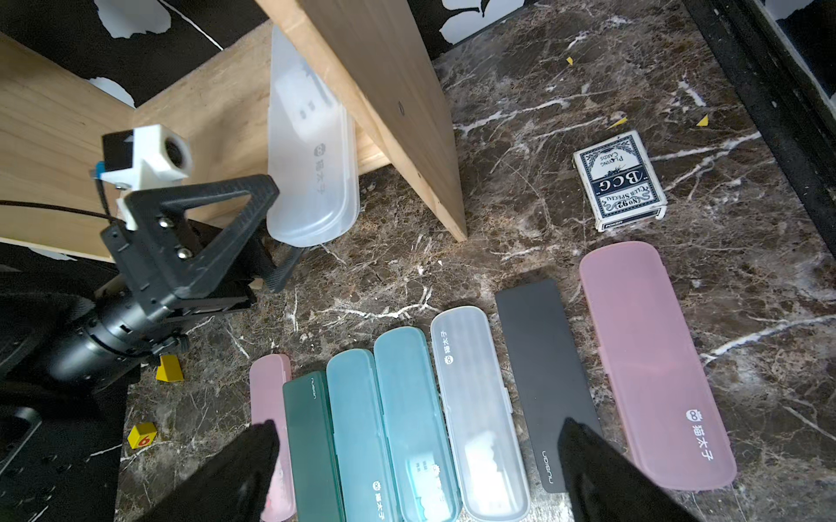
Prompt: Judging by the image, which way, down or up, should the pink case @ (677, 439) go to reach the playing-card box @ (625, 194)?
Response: up

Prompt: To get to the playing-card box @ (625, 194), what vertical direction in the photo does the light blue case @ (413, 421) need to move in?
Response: up

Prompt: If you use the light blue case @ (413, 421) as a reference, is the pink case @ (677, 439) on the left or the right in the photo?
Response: right

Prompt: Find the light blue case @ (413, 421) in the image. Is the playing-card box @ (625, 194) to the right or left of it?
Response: right

